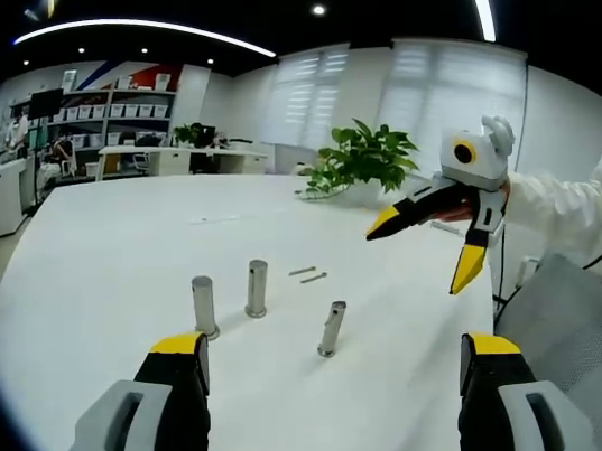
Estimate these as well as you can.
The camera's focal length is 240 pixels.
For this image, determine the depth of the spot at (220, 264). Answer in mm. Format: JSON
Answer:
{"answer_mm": 351}
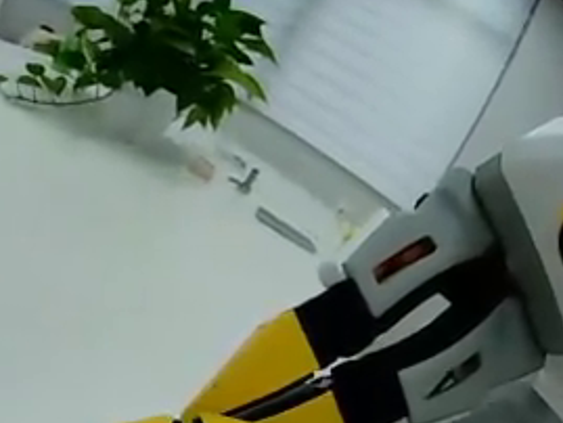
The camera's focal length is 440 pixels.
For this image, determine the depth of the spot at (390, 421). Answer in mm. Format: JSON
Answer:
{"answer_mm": 129}
